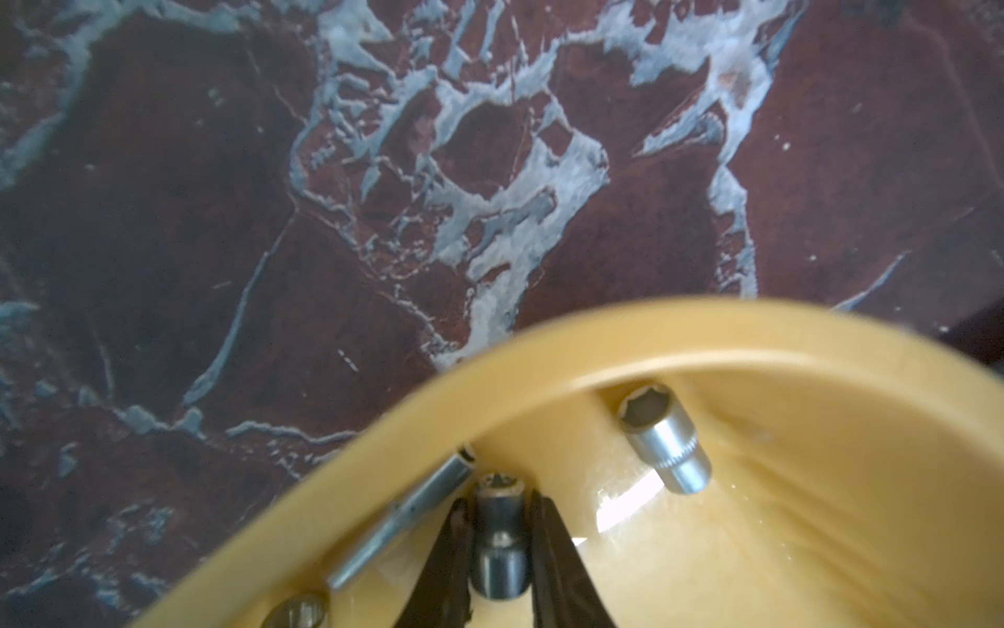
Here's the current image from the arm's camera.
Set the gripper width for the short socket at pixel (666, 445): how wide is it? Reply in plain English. Probably around 0.015 metres.
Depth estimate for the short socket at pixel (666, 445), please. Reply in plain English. Its depth is about 0.082 metres.
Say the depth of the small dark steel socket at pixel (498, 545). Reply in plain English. Roughly 0.084 metres from the viewpoint.
